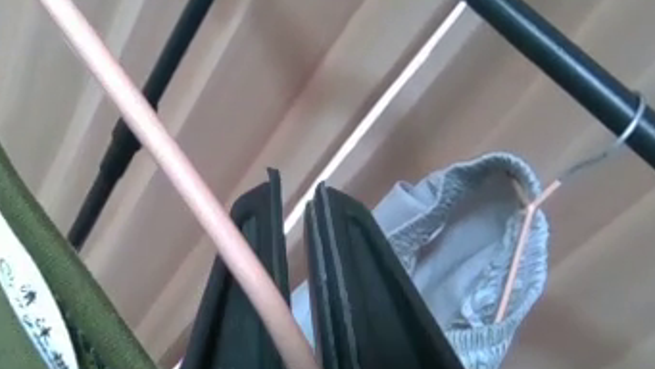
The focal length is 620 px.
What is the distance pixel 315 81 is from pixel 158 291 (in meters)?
0.497

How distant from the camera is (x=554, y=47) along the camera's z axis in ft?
1.126

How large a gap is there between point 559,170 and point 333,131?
0.257 m

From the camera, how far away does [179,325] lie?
3.424 ft

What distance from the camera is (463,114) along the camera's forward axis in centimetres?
69.2

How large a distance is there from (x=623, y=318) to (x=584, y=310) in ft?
0.118

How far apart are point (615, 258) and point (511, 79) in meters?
0.207

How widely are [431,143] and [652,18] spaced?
0.233m

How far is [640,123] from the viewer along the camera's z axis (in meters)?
0.332

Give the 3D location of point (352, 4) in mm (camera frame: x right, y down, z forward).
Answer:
(26, -197, 717)

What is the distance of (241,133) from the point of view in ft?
2.798

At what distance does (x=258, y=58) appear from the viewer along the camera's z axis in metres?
0.804

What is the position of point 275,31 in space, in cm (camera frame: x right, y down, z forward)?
(-6.5, -18.5, 78.1)

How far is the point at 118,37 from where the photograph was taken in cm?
91.1

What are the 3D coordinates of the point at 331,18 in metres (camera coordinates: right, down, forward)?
(0.003, -0.188, 0.735)

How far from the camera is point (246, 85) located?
2.704ft

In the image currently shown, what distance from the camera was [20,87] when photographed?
1.065m

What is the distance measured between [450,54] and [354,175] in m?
0.188
